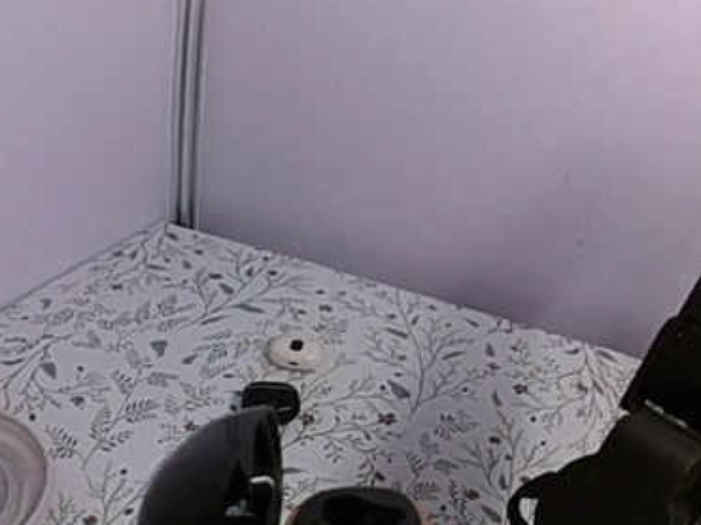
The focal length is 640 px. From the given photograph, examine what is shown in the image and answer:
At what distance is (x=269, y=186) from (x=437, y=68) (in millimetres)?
297

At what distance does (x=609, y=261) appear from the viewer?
2.529ft

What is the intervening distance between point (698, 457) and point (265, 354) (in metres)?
0.503

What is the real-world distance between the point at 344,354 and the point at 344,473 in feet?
0.595

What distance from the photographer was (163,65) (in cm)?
84.5

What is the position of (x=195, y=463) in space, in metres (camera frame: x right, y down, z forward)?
(-0.022, 0.028, 0.085)

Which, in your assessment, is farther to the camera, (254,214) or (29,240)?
(254,214)

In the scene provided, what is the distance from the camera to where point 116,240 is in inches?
33.63

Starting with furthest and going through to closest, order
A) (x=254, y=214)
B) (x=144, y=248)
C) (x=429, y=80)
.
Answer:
(x=254, y=214) → (x=144, y=248) → (x=429, y=80)

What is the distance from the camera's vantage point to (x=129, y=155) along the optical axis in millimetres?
832

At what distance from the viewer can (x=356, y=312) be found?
30.12 inches

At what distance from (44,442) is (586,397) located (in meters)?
0.545

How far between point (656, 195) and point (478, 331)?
276 mm

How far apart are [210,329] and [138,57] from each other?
38.1 centimetres

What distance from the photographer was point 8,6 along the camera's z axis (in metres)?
0.565

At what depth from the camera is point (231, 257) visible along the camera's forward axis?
2.805 feet

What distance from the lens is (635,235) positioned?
29.35 inches

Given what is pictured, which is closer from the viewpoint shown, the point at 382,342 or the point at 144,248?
the point at 382,342

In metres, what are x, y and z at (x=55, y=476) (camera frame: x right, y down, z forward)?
(-0.239, 0.171, 0.463)

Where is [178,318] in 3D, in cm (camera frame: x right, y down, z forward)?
(-19.3, 6.2, 70.6)

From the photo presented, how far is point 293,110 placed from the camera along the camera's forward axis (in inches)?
33.82

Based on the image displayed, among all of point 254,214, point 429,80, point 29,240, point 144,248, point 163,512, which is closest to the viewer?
point 163,512
